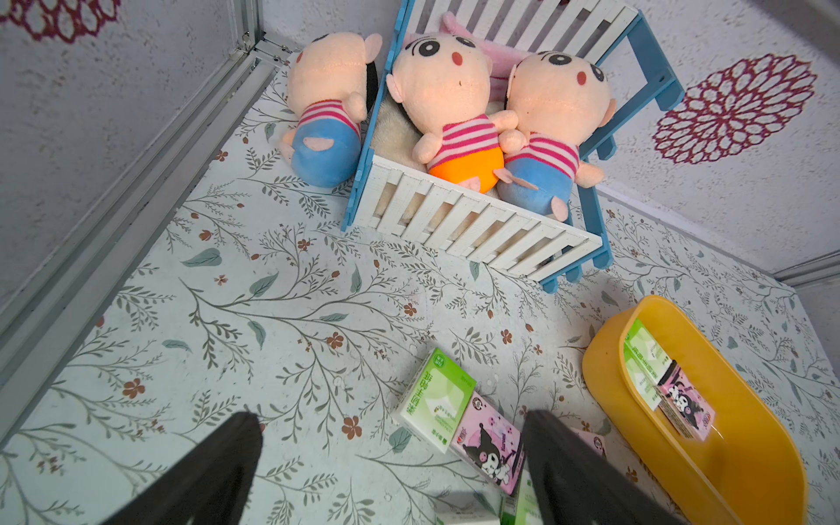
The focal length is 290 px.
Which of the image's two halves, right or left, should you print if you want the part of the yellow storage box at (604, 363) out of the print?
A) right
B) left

B

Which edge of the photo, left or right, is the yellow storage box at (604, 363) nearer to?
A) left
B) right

B

